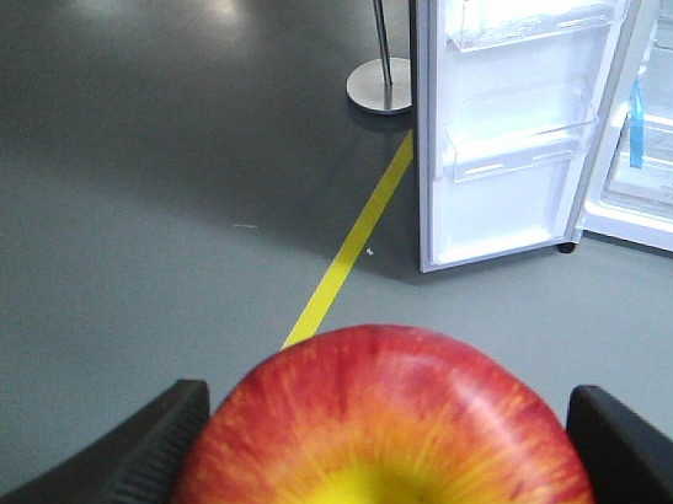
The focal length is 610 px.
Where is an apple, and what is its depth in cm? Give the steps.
Position in the image: (378, 457)
Opposite edges: (187, 457), (577, 457)
Apparent size = 577 − 187 = 390 px
Physical size ≈ 6.2 cm
Distance from the camera = focal length × physical size ÷ apparent size = 610 × 6.2 ÷ 390 = 9.7 cm
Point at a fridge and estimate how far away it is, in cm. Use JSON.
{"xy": [624, 119], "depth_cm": 127.4}
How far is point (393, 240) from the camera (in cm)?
156.6
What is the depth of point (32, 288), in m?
1.558
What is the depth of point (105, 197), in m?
1.746
